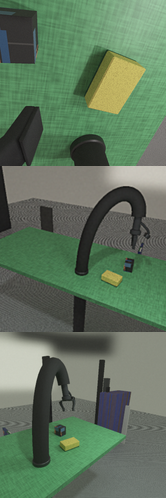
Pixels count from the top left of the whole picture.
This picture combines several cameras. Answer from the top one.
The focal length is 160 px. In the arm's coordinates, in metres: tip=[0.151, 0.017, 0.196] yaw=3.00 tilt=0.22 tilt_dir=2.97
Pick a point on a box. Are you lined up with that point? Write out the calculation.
Box: pixel (8, 35)
Where the gripper would land: (70, 33)
Offset right in the picture: about -0.076 m
Offset up in the picture: about 0.015 m
Picture right, in the arm's axes = (cos(yaw), sin(yaw)) = (cos(3.00), sin(3.00)) = (-0.990, 0.141)
Picture up, in the arm's axes = (-sin(yaw), cos(yaw)) = (-0.141, -0.990)
Move = offset right * picture right + offset up * picture up = -0.076 * (-0.990, 0.141) + 0.015 * (-0.141, -0.990) = (0.073, -0.026) m
New position = tip + move = (0.151, 0.017) + (0.073, -0.026) = (0.224, -0.009) m
Length of the move = sqrt(0.073^2 + (-0.026)^2) = 0.077 m
Lined up (within 0.02 m)? 0.077 >= 0.02, so no
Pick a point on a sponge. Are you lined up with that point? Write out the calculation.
Sponge: pixel (113, 82)
Where the gripper would land: (70, 33)
Offset right in the picture: about 0.067 m
Offset up in the picture: about -0.078 m
Picture right, in the arm's axes = (cos(yaw), sin(yaw)) = (cos(3.00), sin(3.00)) = (-0.990, 0.141)
Picture up, in the arm's axes = (-sin(yaw), cos(yaw)) = (-0.141, -0.990)
Move = offset right * picture right + offset up * picture up = 0.067 * (-0.990, 0.141) + (-0.078) * (-0.141, -0.990) = (-0.055, 0.087) m
New position = tip + move = (0.151, 0.017) + (-0.055, 0.087) = (0.096, 0.104) m
Length of the move = sqrt((-0.055)^2 + 0.087^2) = 0.103 m
Lined up (within 0.02 m)? 0.103 >= 0.02, so no
